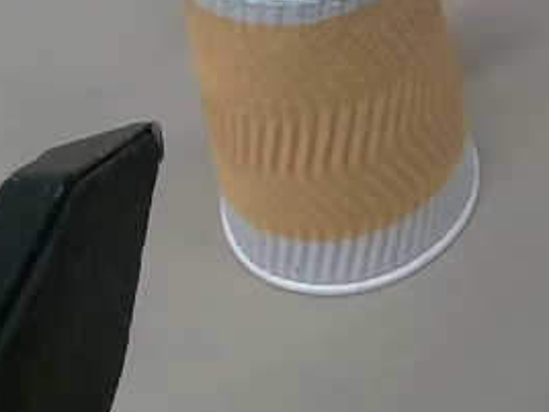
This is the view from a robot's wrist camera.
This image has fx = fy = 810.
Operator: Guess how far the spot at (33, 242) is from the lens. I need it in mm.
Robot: 73mm
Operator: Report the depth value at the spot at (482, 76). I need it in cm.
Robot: 23.9cm
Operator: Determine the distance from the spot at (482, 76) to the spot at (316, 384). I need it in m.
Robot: 0.106m
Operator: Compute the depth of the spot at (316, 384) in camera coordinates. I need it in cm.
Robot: 19.0cm
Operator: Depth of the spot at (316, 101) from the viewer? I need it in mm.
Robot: 159mm
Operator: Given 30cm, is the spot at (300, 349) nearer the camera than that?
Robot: Yes
